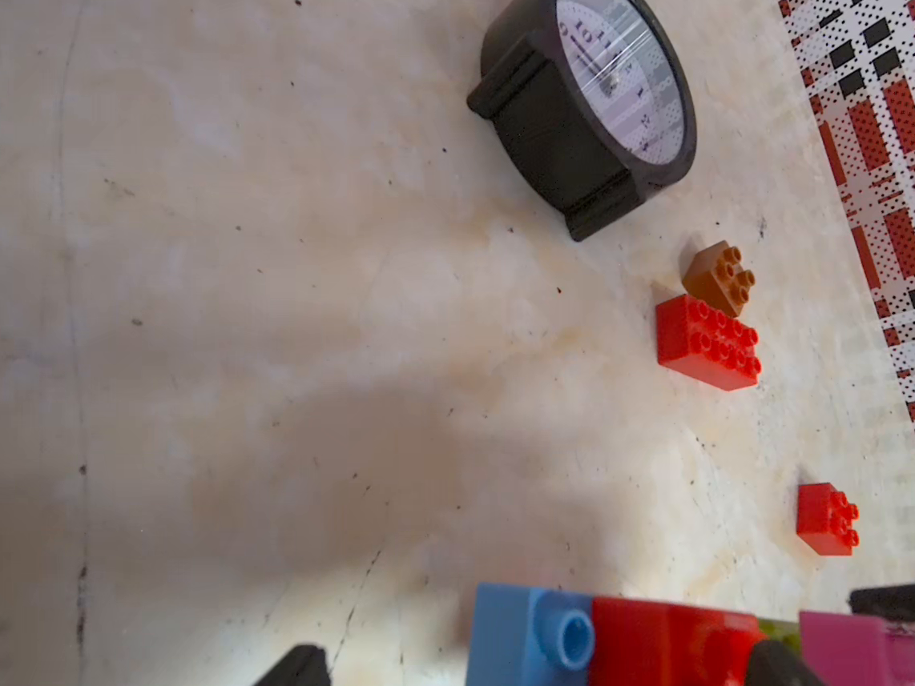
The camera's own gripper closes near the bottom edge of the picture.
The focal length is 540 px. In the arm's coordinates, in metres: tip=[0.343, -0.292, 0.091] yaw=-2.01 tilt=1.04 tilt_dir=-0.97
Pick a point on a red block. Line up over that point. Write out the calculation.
Red block: pixel (705, 342)
Where the gripper would land: (516, 668)
Error right in the image ≈ 0.157 m
Error up in the image ≈ 0.120 m
Image right, in the arm's axes = (cos(yaw), sin(yaw)) = (cos(-2.01), sin(-2.01)) = (-0.425, -0.905)
Image up, in the arm's axes = (-sin(yaw), cos(yaw)) = (0.905, -0.425)
Move = error right × image right + error up × image up = 0.157 × (-0.425, -0.905) + 0.120 × (0.905, -0.425) = (0.042, -0.193) m
Target = tip + move = (0.343, -0.292) + (0.042, -0.193) = (0.385, -0.485) m
Distance to move = √(0.042² + (-0.193)²) = 0.198 m
Lined up before moving (within 0.02 m)? 0.198 ≥ 0.02, so no
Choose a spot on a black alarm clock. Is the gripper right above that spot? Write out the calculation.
Black alarm clock: pixel (582, 95)
Where the gripper would land: (516, 668)
Error right in the image ≈ 0.053 m
Error up in the image ≈ 0.184 m
Image right, in the arm's axes = (cos(yaw), sin(yaw)) = (cos(-2.01), sin(-2.01)) = (-0.425, -0.905)
Image up, in the arm's axes = (-sin(yaw), cos(yaw)) = (0.905, -0.425)
Move = error right × image right + error up × image up = 0.053 × (-0.425, -0.905) + 0.184 × (0.905, -0.425) = (0.144, -0.126) m
Target = tip + move = (0.343, -0.292) + (0.144, -0.126) = (0.487, -0.418) m
Distance to move = √(0.144² + (-0.126)²) = 0.191 m
Lined up (within 0.02 m)? 0.191 ≥ 0.02, so no
